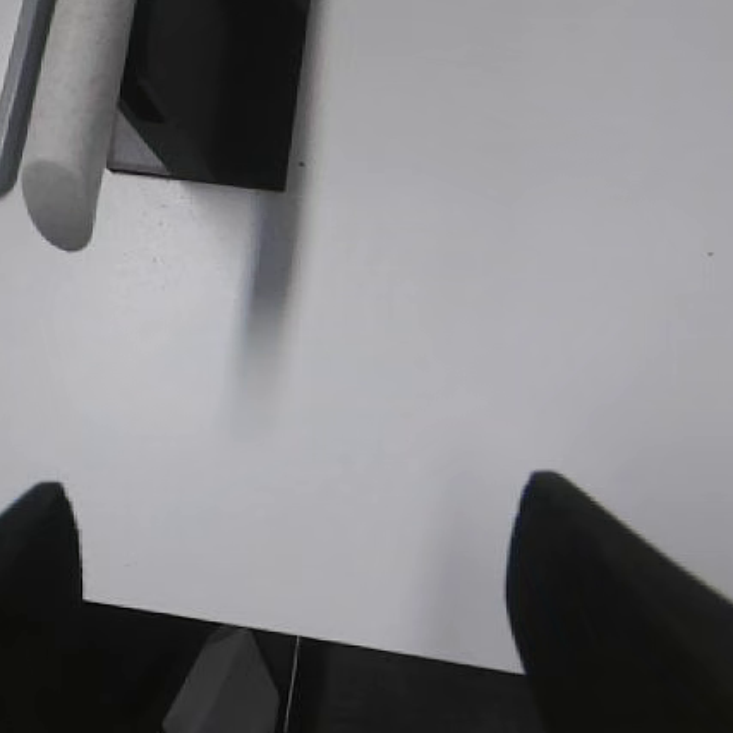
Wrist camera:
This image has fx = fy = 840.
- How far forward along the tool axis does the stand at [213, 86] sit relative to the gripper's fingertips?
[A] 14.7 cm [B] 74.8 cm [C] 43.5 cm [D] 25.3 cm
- D
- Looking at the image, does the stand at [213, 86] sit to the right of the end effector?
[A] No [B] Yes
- A
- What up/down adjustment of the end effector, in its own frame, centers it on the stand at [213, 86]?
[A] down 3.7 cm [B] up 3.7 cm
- B
